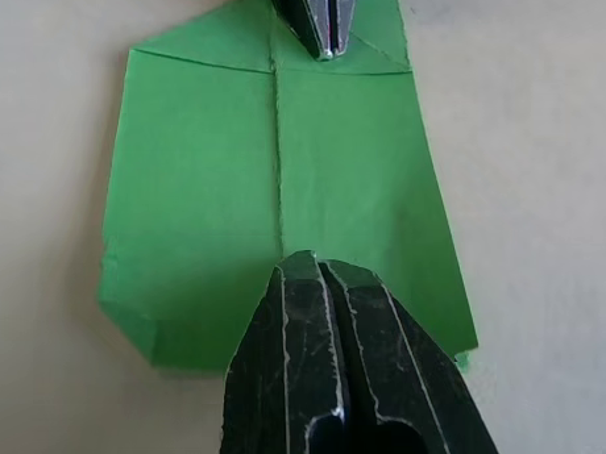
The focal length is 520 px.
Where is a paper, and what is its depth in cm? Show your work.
Position in the image: (257, 154)
Opposite edges: (107, 205), (423, 135)
Span in the image = sqrt((423 - 107)^2 + (205 - 135)^2) = 324 px
Real span ≈ 7.4 cm
Depth = focal length * real span / span in the image = 520 * 7.4 / 324 = 11.9 cm
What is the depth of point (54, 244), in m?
0.105
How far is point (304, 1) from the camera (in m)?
0.119
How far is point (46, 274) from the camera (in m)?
0.102
